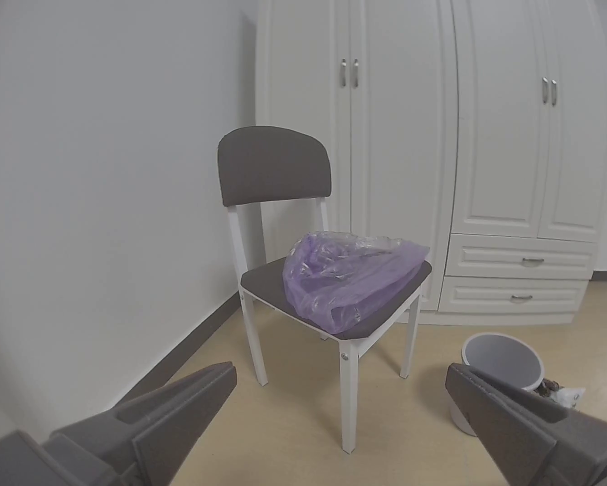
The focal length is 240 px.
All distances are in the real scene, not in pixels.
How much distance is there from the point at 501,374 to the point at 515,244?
20.93 inches

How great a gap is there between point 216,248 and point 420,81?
1.091 m

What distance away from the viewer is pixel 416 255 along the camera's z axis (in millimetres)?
537

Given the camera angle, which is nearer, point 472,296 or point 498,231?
point 498,231

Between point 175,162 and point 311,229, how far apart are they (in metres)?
0.603

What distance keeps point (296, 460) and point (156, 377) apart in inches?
22.14

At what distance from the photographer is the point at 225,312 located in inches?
44.54

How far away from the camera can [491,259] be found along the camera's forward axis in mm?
771

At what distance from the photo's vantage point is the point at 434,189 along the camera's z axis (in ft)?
2.568

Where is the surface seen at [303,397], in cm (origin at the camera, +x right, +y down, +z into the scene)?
(-1.4, 49.7, 67.6)

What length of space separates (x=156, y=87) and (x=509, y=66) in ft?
4.211

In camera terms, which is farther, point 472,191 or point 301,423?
point 472,191

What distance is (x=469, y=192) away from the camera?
74.0 centimetres

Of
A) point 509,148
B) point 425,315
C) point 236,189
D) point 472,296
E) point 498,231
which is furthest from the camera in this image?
point 425,315

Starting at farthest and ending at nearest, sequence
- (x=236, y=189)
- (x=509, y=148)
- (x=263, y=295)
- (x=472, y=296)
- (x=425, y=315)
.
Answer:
(x=425, y=315) > (x=472, y=296) > (x=509, y=148) > (x=236, y=189) > (x=263, y=295)

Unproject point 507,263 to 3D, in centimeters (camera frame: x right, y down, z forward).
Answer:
(83.8, 7.9, 74.6)

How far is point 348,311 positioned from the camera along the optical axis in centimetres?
33.1

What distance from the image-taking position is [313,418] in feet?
1.950

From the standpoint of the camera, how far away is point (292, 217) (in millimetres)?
1007

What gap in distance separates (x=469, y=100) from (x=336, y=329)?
2.975 ft

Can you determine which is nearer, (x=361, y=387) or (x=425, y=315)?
(x=361, y=387)

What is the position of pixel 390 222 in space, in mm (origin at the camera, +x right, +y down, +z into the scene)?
(337, -84, 875)

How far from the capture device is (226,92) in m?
1.034
